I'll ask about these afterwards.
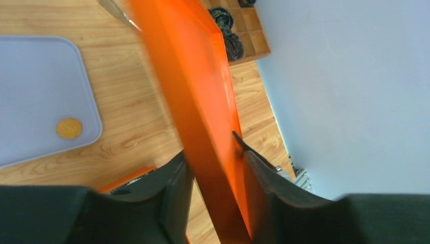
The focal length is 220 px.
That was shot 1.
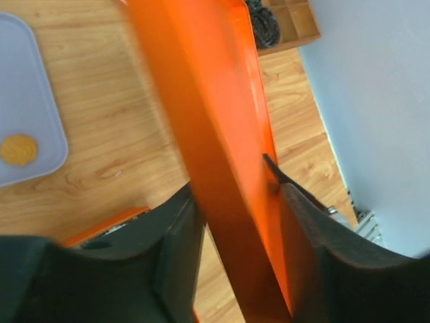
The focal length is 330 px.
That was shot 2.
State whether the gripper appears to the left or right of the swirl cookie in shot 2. right
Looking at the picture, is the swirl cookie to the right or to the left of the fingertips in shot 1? left
